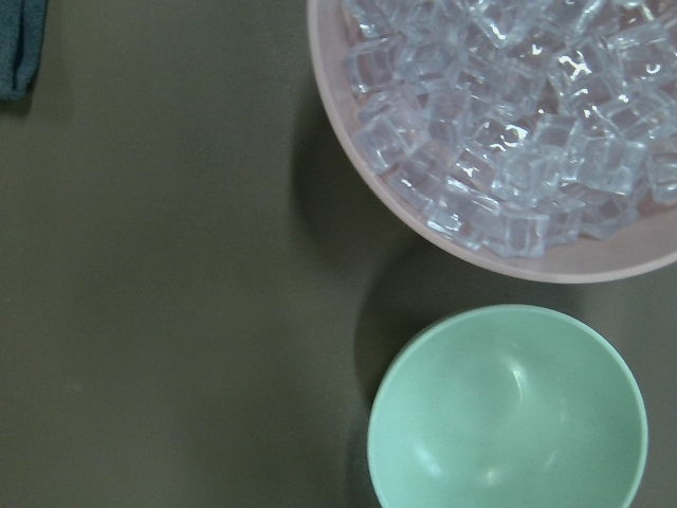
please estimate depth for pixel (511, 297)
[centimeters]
29.2

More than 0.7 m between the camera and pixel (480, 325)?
no

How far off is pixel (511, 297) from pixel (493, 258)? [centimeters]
11.1

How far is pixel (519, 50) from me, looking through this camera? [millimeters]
234

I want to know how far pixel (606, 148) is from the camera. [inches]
8.8

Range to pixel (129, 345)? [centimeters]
28.6

